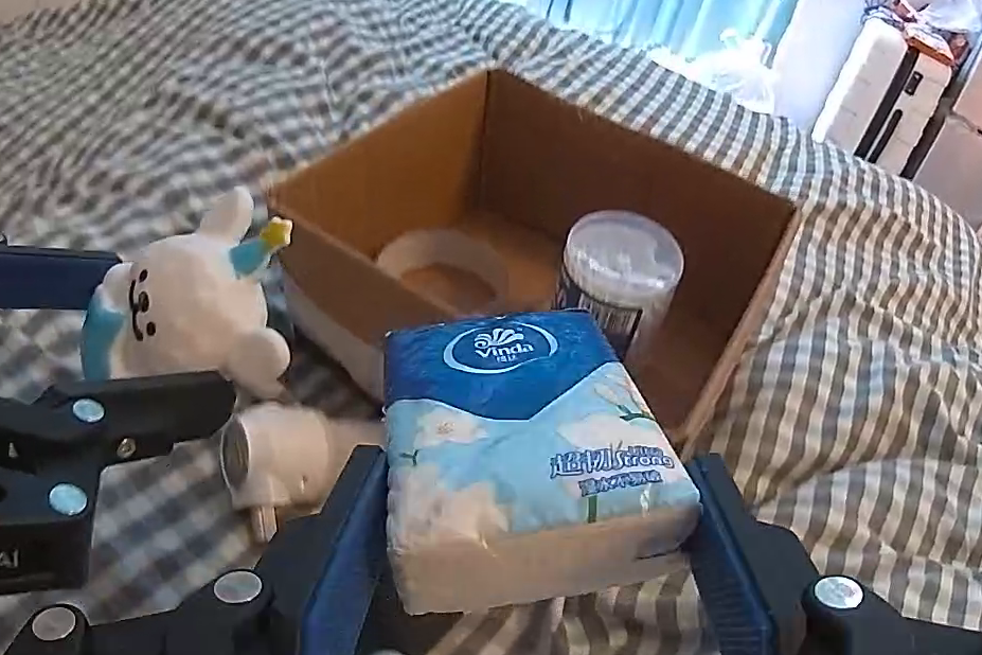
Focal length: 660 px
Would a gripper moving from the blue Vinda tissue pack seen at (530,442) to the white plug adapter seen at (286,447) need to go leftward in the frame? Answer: Yes
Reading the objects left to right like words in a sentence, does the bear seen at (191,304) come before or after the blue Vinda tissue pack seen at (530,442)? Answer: Before
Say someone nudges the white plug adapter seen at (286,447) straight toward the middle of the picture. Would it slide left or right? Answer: Right
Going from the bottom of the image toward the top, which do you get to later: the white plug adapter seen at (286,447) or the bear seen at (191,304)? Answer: The bear
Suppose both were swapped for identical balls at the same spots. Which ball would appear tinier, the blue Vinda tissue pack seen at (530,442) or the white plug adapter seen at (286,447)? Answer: The white plug adapter
